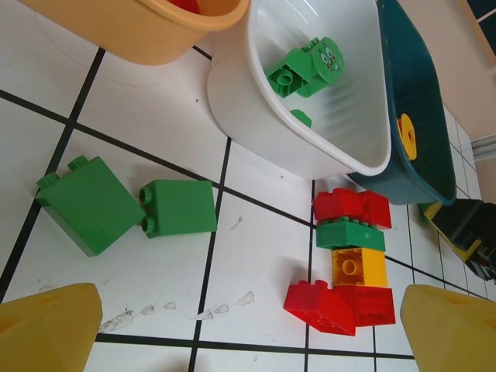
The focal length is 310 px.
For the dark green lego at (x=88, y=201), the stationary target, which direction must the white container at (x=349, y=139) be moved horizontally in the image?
left

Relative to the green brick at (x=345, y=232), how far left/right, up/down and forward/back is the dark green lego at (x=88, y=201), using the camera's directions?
156 mm to the left, 30 mm up and 108 mm back

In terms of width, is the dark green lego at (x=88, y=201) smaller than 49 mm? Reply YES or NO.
YES

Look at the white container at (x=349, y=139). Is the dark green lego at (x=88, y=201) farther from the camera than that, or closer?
closer

